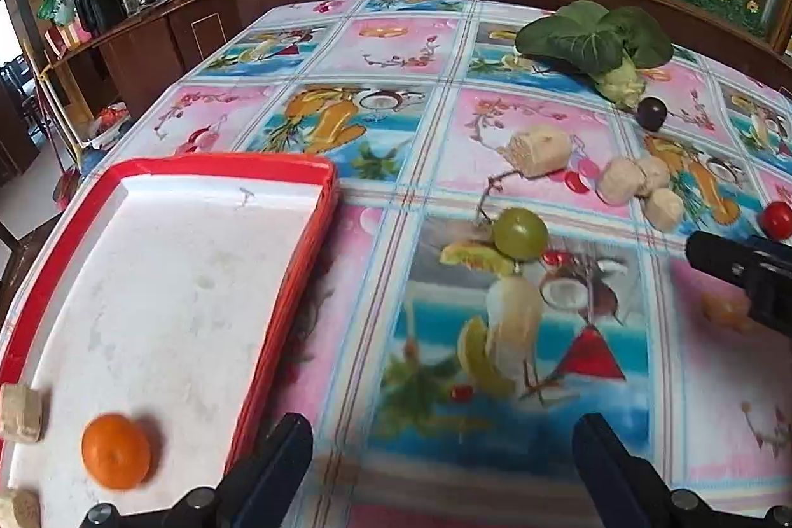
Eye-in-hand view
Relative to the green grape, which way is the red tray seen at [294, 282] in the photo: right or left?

Left

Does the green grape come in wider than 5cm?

No

